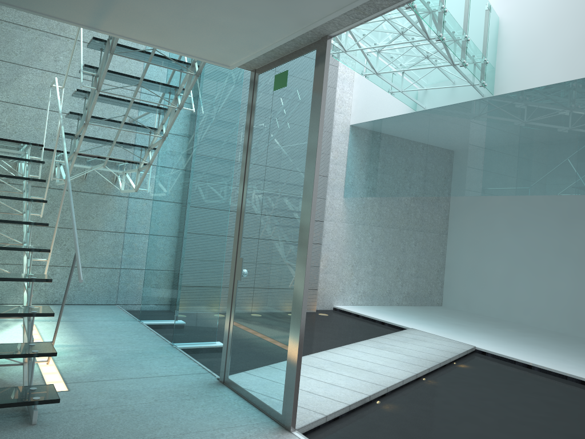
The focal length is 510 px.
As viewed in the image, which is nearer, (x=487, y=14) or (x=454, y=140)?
(x=487, y=14)

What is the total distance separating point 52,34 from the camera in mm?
5318

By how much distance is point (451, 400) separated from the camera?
11.5 ft

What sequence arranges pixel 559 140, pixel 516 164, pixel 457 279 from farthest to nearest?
pixel 457 279
pixel 516 164
pixel 559 140

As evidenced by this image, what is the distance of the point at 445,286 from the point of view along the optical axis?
8514mm

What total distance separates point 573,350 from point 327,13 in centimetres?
504

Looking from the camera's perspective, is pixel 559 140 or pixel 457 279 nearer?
pixel 559 140

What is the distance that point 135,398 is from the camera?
2.80 meters

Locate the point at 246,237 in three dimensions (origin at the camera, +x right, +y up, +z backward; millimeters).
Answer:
(-290, -224, -3188)

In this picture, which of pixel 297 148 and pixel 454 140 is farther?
pixel 454 140

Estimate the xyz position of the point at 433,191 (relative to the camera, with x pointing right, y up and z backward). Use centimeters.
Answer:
(166, 12, -598)

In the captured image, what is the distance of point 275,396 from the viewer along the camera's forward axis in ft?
8.88

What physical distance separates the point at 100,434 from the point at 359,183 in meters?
5.33

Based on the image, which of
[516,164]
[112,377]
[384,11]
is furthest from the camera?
[516,164]

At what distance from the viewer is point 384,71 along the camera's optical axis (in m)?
5.55

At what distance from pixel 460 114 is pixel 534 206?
2483 mm

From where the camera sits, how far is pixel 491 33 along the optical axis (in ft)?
17.2

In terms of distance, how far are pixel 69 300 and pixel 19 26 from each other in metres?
2.88

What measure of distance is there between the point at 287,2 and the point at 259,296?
1.62 metres

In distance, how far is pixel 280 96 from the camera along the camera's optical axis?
3022 mm

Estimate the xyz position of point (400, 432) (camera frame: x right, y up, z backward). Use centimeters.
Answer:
(60, -129, -283)

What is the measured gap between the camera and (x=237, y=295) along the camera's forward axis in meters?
3.20

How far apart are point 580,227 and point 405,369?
414 centimetres
